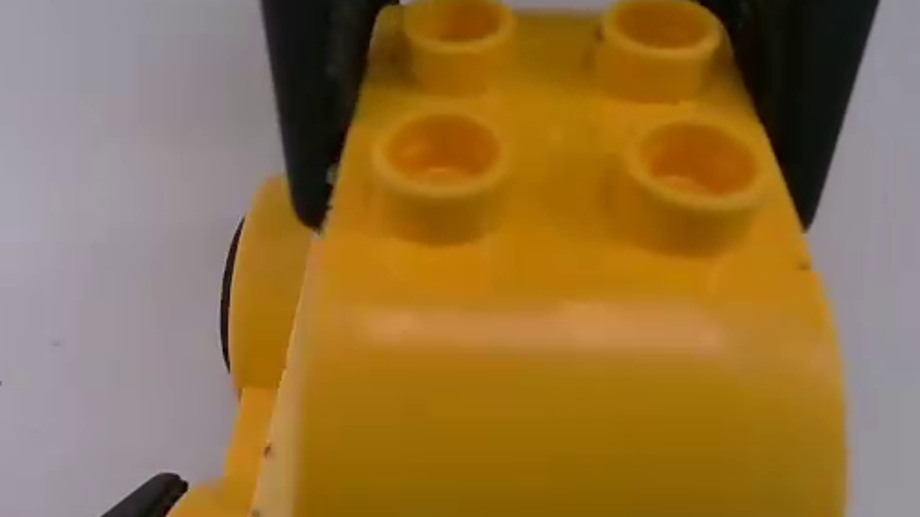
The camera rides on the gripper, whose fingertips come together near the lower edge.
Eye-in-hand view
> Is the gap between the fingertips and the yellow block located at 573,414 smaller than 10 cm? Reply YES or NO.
YES
